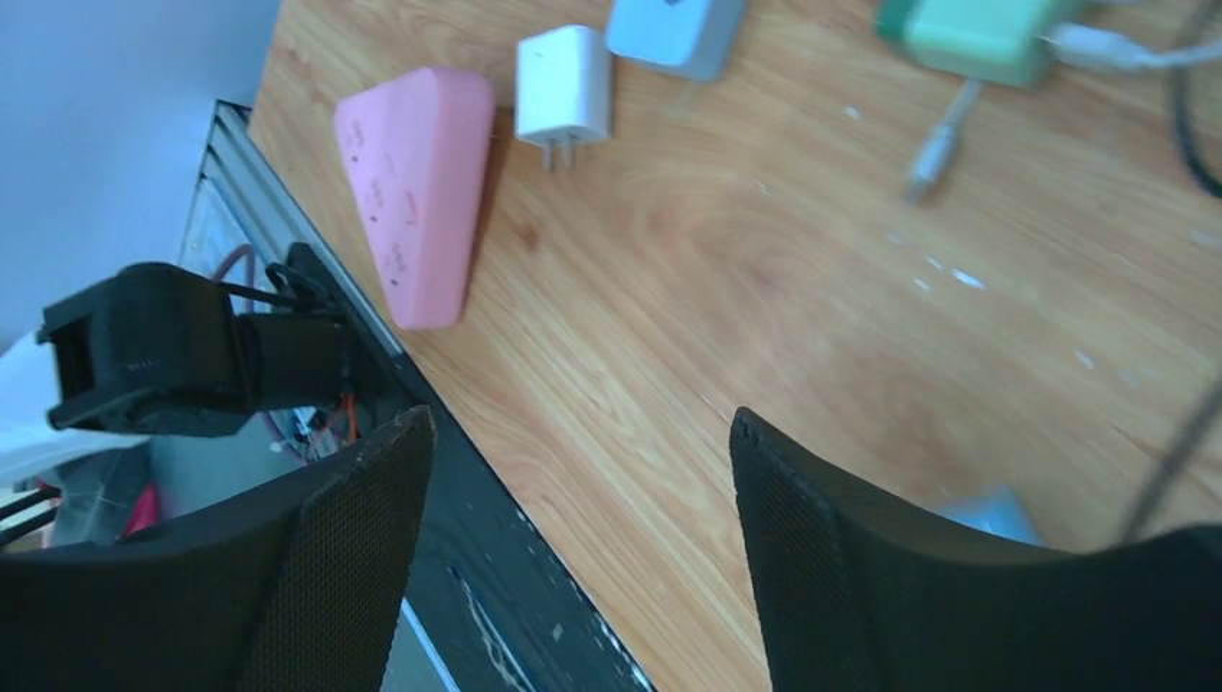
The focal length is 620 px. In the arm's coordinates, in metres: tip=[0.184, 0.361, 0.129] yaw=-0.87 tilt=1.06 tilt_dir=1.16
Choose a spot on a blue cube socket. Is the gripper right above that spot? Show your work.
Blue cube socket: pixel (672, 35)
Spot straight below the gripper: (773, 401)
Gap right in the image: about -0.024 m
Gap up in the image: about 0.136 m
Image right, in the arm's axes = (cos(yaw), sin(yaw)) = (cos(-0.87), sin(-0.87)) = (0.645, -0.764)
Image up, in the arm's axes = (-sin(yaw), cos(yaw)) = (0.764, 0.645)
Move = gap right * image right + gap up * image up = -0.024 * (0.645, -0.764) + 0.136 * (0.764, 0.645) = (0.088, 0.106) m
New position = tip + move = (0.184, 0.361) + (0.088, 0.106) = (0.272, 0.467) m
Distance to move = sqrt(0.088^2 + 0.106^2) = 0.138 m
Lined up (within 0.02 m)? 0.138 >= 0.02, so no
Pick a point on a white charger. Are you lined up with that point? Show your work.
White charger: pixel (562, 118)
Spot straight below the gripper: (773, 401)
Gap right in the image: about -0.080 m
Gap up in the image: about 0.119 m
Image right, in the arm's axes = (cos(yaw), sin(yaw)) = (cos(-0.87), sin(-0.87)) = (0.645, -0.764)
Image up, in the arm's axes = (-sin(yaw), cos(yaw)) = (0.764, 0.645)
Move = gap right * image right + gap up * image up = -0.080 * (0.645, -0.764) + 0.119 * (0.764, 0.645) = (0.039, 0.138) m
New position = tip + move = (0.184, 0.361) + (0.039, 0.138) = (0.223, 0.499) m
Distance to move = sqrt(0.039^2 + 0.138^2) = 0.143 m
Lined up (within 0.02 m)? 0.143 >= 0.02, so no
